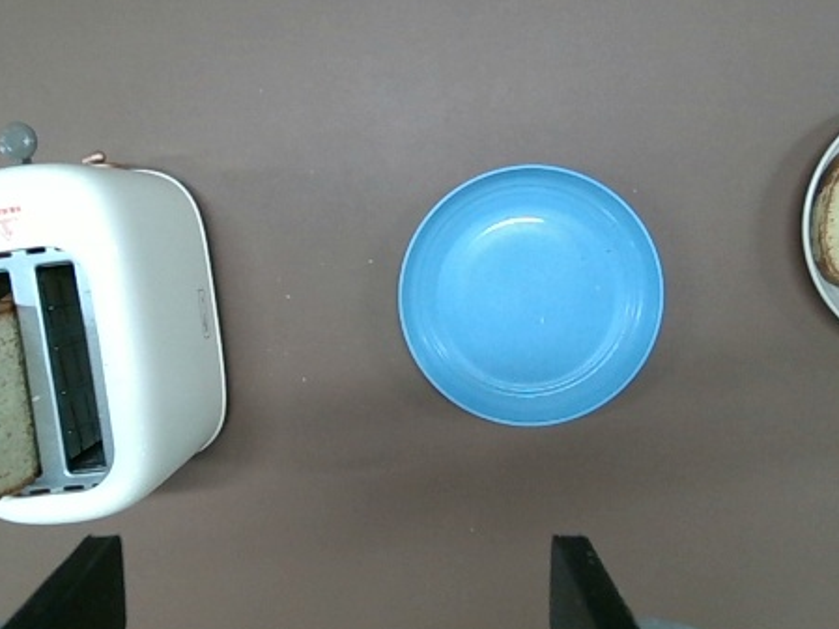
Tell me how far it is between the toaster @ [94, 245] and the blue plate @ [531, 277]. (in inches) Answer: 12.4 in
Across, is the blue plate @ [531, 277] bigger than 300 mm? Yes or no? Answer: no
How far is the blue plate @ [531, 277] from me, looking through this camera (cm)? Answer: 55.9 cm
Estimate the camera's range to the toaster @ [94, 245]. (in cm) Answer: 42.5 cm
